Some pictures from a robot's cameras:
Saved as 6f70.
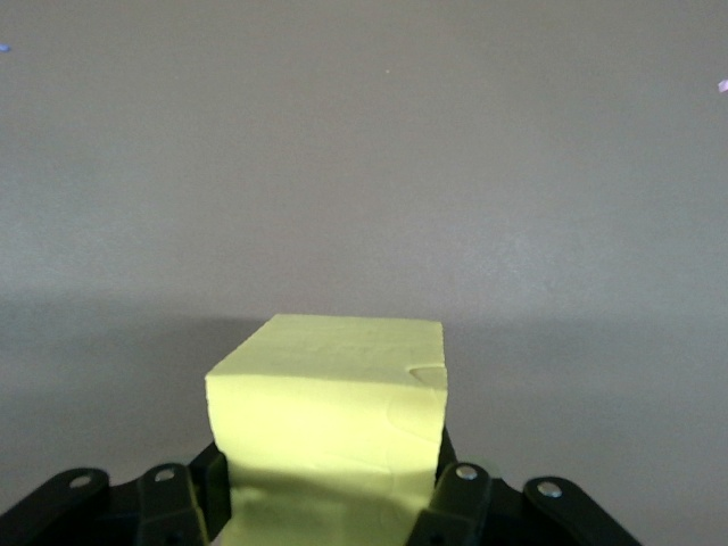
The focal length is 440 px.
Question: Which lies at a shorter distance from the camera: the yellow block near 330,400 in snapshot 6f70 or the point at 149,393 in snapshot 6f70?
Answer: the yellow block near 330,400 in snapshot 6f70

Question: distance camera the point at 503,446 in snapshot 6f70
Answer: approx. 11.3 inches

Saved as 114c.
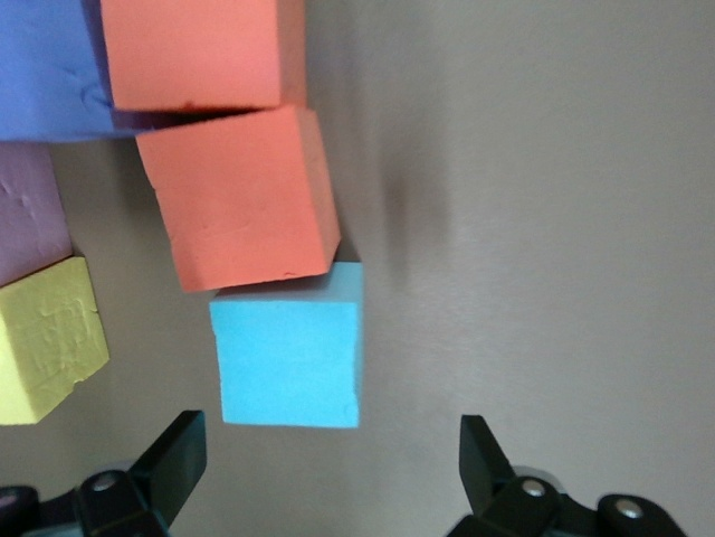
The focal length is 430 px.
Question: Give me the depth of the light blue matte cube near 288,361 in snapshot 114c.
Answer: approx. 6.8 inches

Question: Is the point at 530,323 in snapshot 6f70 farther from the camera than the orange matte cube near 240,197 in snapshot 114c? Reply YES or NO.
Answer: YES

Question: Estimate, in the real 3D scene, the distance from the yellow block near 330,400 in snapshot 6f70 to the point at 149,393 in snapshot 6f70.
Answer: approx. 7.4 inches

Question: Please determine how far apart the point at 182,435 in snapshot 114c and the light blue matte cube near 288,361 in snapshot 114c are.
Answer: approx. 2.0 inches

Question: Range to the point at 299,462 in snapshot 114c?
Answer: approx. 10.4 inches

